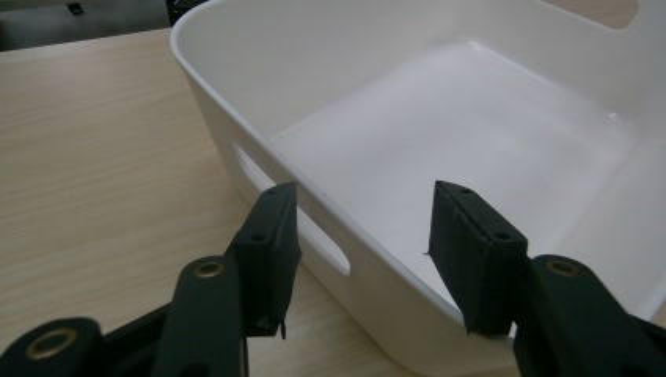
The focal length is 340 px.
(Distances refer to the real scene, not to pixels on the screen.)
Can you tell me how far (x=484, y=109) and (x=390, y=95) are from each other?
7.3 centimetres

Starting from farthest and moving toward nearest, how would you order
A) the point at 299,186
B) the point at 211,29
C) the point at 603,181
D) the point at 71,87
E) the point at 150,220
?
the point at 71,87
the point at 603,181
the point at 150,220
the point at 211,29
the point at 299,186

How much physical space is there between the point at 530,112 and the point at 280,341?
9.55 inches

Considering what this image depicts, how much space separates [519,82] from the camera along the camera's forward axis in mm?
280

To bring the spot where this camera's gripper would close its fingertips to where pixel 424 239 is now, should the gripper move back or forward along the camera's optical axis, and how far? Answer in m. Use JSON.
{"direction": "forward", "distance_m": 0.085}

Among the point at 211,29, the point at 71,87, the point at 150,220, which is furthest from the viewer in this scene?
the point at 71,87

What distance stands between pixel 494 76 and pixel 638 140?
0.112 metres

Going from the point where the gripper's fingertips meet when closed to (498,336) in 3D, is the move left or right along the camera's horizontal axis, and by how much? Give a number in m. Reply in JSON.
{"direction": "right", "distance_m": 0.027}

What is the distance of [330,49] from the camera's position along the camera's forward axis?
23.0 centimetres

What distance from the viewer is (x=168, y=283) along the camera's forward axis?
17.8 centimetres

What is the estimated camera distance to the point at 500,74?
11.20 inches

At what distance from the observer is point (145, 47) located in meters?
0.300

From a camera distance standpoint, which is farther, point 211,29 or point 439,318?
point 211,29

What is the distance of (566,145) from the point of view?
24.5cm

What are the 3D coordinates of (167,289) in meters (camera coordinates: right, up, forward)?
(-0.086, -0.053, 0.176)

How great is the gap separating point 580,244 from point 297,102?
193mm

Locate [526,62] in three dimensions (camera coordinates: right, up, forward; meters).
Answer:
(0.163, 0.107, 0.286)

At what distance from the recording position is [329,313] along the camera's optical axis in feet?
0.566

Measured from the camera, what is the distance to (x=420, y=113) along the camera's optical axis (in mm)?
255

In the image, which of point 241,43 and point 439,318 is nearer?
point 439,318

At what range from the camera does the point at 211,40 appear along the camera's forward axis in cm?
17.6

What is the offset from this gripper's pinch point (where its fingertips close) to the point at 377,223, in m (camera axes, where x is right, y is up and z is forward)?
(0.017, -0.013, 0.090)

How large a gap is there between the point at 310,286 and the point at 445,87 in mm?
191

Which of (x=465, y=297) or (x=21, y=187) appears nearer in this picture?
(x=465, y=297)

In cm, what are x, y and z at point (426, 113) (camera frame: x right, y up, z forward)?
(7.0, 5.6, 25.5)

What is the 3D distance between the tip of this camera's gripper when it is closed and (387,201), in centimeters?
10.1

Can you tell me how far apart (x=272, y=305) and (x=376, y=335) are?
0.332 ft
